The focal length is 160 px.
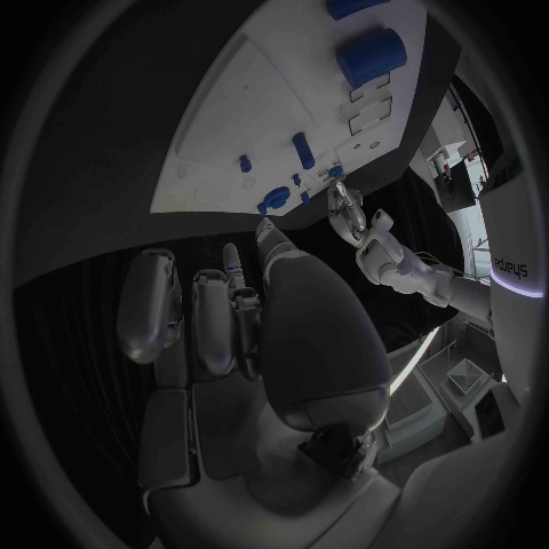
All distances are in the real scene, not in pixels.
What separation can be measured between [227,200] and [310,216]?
52.9cm

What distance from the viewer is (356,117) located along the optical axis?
5.36 inches

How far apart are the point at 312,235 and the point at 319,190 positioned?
634mm

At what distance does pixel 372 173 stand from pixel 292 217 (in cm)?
32.7

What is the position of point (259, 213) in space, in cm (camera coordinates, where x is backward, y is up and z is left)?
(-39.5, 12.9, 3.1)

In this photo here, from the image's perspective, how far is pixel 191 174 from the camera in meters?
0.167

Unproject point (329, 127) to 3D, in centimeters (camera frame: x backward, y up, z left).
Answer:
(-17.6, 17.2, -8.7)

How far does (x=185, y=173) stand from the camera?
0.524ft

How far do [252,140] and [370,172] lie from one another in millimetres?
433

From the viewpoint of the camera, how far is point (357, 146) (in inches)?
8.81

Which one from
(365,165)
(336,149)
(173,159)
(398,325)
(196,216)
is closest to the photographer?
(173,159)

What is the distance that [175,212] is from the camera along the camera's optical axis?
23.0 cm

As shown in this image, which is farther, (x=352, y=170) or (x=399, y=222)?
(x=399, y=222)

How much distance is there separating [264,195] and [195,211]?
0.475 ft

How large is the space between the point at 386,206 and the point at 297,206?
104.2 centimetres

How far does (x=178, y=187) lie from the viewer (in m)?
0.176

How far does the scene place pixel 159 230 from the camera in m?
0.249

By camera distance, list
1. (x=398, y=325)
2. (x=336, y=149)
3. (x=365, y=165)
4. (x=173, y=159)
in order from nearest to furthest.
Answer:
(x=173, y=159) < (x=336, y=149) < (x=365, y=165) < (x=398, y=325)

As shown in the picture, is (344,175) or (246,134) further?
(344,175)

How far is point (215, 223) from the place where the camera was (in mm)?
350

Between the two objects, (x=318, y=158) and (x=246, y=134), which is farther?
(x=318, y=158)

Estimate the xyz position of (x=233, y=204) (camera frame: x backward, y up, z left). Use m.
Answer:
(-0.294, 0.114, 0.074)

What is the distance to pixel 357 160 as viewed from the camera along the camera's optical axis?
0.281 m
